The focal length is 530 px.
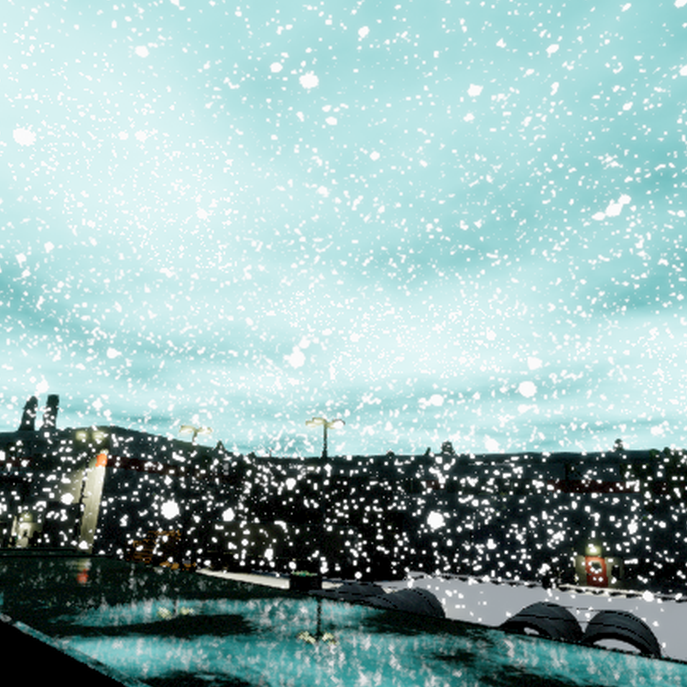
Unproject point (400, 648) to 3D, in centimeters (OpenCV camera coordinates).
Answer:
(21, 120, 210)

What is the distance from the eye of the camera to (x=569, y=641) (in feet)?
8.04

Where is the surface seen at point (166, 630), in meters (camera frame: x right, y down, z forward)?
(-0.74, 1.19, 2.11)

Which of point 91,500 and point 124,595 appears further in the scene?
point 91,500

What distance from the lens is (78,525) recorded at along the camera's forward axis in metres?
39.8

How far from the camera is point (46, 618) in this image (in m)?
2.16

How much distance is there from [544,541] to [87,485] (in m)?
39.7

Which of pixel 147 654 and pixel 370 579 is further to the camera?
pixel 370 579

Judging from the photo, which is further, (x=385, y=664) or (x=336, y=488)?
(x=336, y=488)

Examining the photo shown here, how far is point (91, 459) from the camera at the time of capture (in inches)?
1733

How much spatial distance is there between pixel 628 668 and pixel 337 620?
1229 mm

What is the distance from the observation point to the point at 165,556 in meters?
36.9

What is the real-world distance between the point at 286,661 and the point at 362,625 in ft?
2.76

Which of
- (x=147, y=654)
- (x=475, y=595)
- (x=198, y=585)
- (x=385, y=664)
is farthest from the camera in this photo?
(x=475, y=595)

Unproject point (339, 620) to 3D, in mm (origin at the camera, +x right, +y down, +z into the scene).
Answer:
(-32, 1377, 2609)

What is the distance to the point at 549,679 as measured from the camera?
180 cm

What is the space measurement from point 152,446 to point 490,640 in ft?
164

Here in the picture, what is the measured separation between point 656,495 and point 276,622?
50.9m

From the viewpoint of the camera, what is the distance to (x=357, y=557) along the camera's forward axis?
132 feet

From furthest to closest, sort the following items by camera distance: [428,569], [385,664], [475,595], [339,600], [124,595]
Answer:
[428,569] → [475,595] → [339,600] → [124,595] → [385,664]

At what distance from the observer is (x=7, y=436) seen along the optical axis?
4969 centimetres

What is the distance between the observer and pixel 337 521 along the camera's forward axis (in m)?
44.5

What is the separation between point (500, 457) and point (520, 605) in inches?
752
